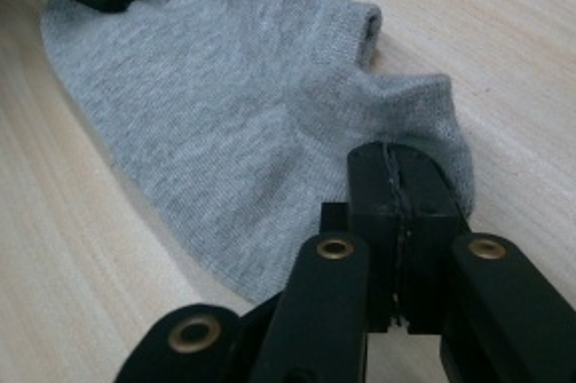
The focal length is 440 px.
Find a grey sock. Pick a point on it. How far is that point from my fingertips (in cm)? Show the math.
Where the fingertips would meet: pixel (380, 177), depth ~ 11.2 cm
Grey sock: pixel (223, 89), depth ~ 12.9 cm
Forward = object depth - fingertip depth = 12.9 - 11.2 = 1.7 cm
Right of the fingertips ~ -4.5 cm
Down from the fingertips ~ -2.5 cm
Distance = sqrt(forward**2 + right**2 + down**2) = sqrt(1.7**2 + (-4.5)**2 + (-2.5)**2) = 5.4 cm
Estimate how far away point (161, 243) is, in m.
0.122
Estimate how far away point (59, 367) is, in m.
0.115
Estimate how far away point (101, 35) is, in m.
0.153
